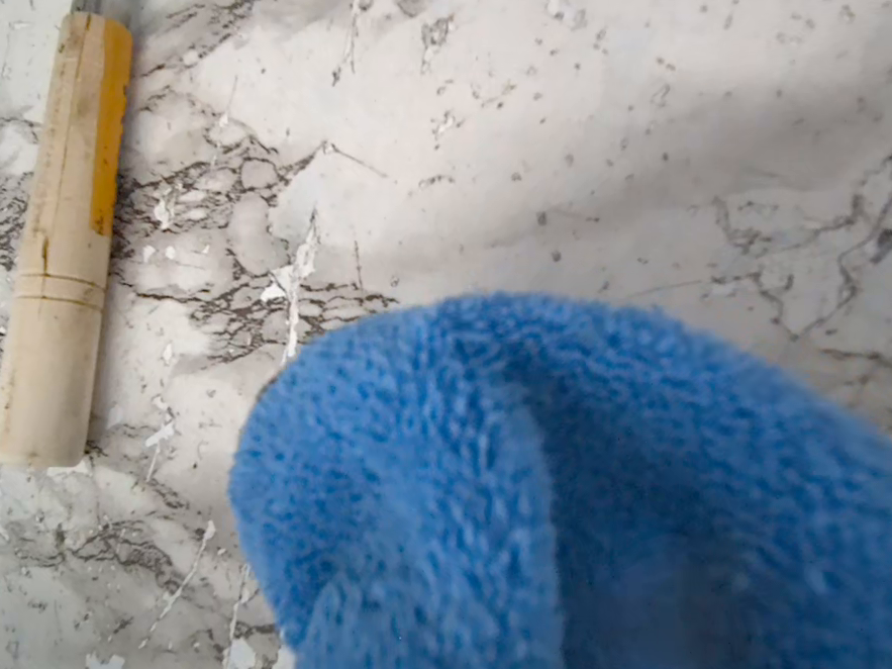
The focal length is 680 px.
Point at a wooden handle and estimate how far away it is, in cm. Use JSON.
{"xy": [48, 368], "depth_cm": 18.9}
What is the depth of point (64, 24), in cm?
20.6
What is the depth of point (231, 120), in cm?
20.0
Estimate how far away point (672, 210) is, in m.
0.15
